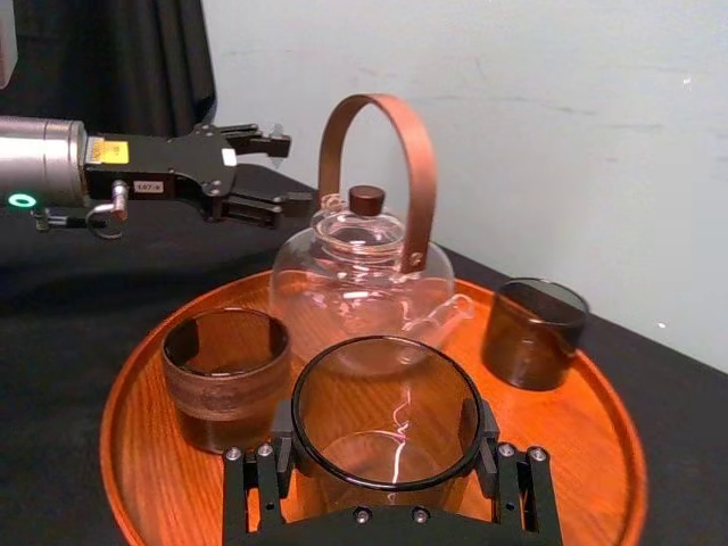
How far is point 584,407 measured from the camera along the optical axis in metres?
0.309

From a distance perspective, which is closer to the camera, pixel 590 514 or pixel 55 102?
pixel 590 514

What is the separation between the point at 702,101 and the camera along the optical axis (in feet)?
1.116

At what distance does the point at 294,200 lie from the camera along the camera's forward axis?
0.325 metres

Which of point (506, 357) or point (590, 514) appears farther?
point (506, 357)

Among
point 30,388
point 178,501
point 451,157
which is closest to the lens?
point 178,501

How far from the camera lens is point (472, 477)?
251 mm

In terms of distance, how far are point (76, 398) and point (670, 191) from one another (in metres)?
0.475

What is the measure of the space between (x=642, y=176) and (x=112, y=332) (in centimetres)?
46.0

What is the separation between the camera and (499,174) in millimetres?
485

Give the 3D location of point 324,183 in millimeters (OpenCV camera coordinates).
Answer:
(-34, -77, 360)

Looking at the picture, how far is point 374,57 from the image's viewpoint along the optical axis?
57.2 cm

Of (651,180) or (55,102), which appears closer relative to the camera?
(651,180)

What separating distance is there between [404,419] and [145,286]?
1.059ft

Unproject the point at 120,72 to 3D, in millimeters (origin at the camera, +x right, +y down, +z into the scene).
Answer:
(-475, -401, 855)

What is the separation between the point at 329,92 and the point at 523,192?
0.340 meters

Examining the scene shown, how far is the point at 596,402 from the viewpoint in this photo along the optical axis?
31.4 cm

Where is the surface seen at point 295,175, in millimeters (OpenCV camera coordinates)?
(-123, -180, 773)

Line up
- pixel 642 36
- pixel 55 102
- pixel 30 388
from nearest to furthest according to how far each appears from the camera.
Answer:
pixel 30 388 < pixel 642 36 < pixel 55 102

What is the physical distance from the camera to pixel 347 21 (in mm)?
591

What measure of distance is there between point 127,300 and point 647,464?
1.370 ft

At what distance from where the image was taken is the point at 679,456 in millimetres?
282

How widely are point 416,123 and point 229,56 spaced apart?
71.3 centimetres
